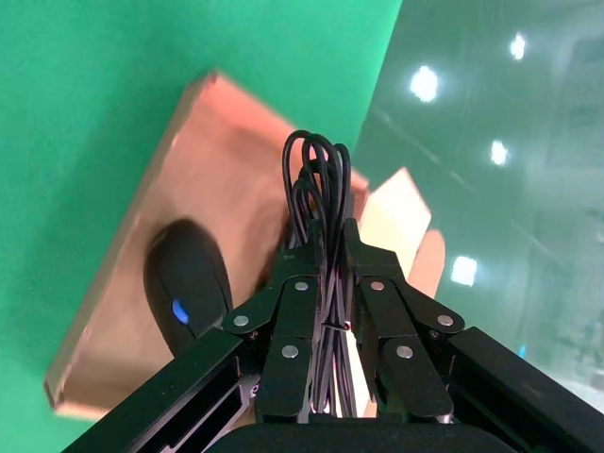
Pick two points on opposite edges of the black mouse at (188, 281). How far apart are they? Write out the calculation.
Actual size ≈ 5.8 cm
Edges: (148, 301), (223, 265)
Size in the image = √((223 − 148)² + (301 − 265)²) = 83 px
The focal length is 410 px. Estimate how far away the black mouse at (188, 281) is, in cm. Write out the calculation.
Distance = focal length × actual size / size in the image = 410 × 5.8 / 83 = 28.7 cm
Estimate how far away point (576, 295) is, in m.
1.799
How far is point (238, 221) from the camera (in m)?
0.356
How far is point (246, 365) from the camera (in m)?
0.099
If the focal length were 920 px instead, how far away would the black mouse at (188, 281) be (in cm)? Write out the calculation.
Distance = focal length × actual size / size in the image = 920 × 5.8 / 83 = 64.3 cm
